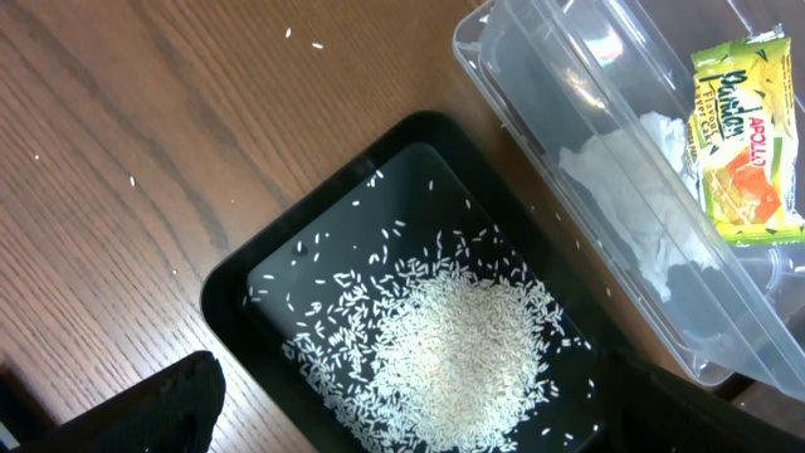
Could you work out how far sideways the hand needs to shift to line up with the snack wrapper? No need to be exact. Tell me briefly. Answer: About 8 inches right.
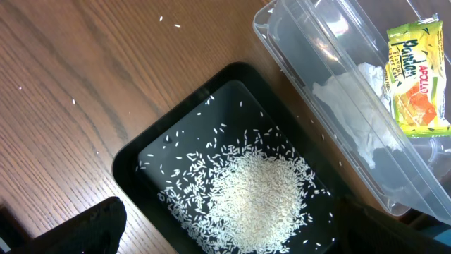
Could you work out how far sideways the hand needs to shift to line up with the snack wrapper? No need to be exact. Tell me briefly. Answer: About 8 inches right.
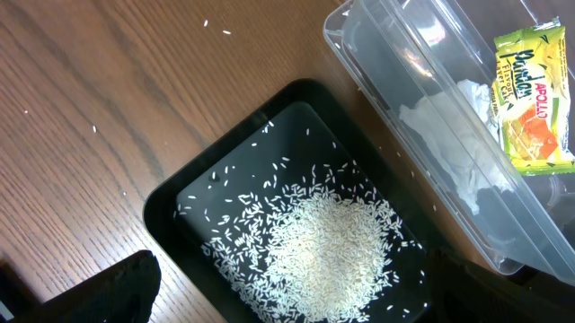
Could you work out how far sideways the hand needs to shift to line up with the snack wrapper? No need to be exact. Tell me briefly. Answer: About 8 inches right.
